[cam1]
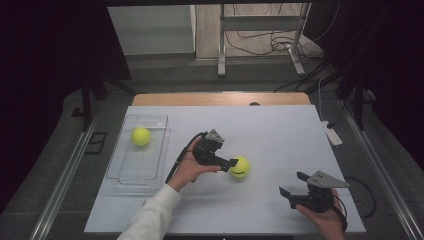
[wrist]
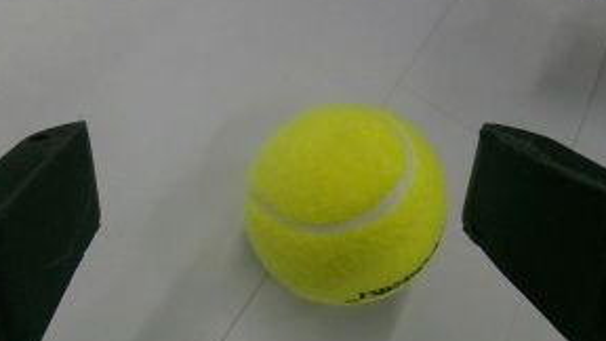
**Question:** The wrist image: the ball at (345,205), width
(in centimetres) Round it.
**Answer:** around 6cm

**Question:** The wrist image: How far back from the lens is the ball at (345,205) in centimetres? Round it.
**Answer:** around 12cm

